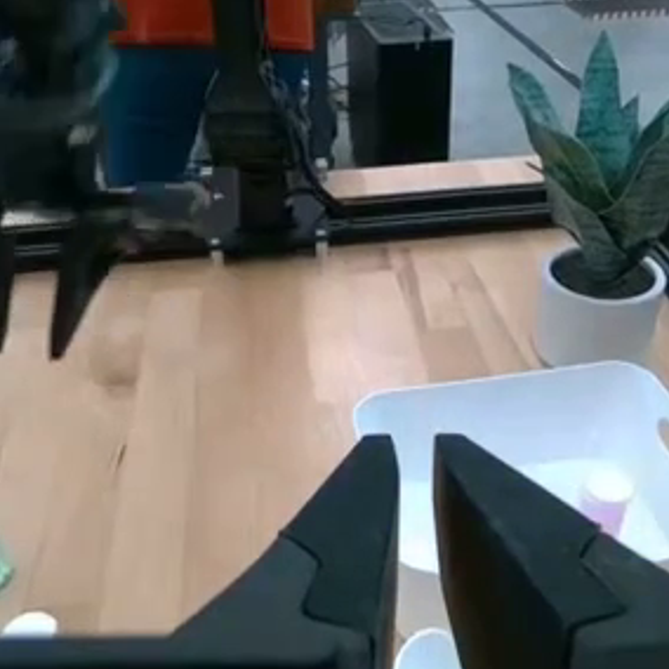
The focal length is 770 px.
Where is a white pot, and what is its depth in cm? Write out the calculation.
Pixel: (592, 330)
Edge pixels: (539, 304), (656, 317)
Size in pixels = sqrt((656 - 539)**2 + (317 - 304)**2) = 118 px
Actual size ~ 8.8 cm
Distance from the camera = focal length * actual size / size in pixels = 770 * 8.8 / 118 = 57.4 cm
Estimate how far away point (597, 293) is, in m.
0.592
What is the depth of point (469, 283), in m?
0.729
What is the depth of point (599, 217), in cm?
53.6
